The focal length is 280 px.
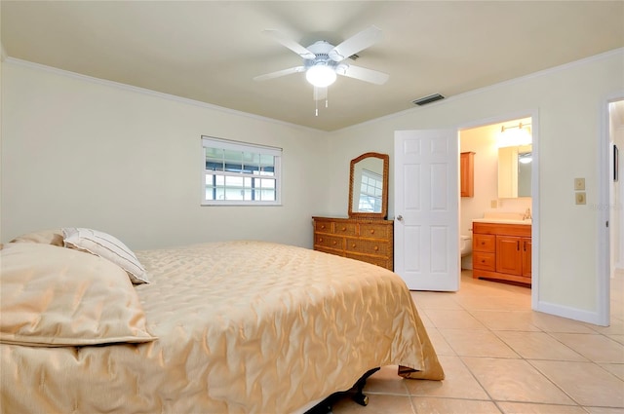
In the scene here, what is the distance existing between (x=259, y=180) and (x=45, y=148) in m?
2.34

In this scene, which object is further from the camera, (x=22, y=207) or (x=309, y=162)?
(x=309, y=162)

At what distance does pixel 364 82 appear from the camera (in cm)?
295

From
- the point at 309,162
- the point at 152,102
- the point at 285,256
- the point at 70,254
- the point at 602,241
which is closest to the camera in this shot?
the point at 70,254

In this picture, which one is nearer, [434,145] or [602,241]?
[602,241]

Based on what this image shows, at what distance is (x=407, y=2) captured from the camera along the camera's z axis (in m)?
1.78

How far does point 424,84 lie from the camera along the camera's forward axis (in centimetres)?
299

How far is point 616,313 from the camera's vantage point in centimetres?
268

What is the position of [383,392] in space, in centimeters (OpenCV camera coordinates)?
(41, 106, 159)

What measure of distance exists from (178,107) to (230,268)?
2573 mm

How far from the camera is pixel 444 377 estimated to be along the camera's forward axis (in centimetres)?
168

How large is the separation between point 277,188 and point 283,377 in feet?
11.4

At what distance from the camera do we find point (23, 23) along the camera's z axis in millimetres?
2012

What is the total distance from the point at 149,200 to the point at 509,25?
12.1 feet

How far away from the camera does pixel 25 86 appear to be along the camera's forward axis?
8.32 ft

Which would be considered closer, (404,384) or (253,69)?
(404,384)

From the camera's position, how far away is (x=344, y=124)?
4.49 metres

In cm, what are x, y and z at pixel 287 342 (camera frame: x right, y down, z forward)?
(-10, 53, 110)

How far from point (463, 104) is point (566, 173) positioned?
129cm

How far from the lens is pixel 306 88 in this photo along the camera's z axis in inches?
122

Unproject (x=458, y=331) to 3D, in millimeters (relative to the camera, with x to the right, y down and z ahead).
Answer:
(1238, 1053, 2350)

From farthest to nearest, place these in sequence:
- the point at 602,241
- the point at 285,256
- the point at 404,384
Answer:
the point at 602,241
the point at 285,256
the point at 404,384

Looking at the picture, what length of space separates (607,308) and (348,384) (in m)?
2.61
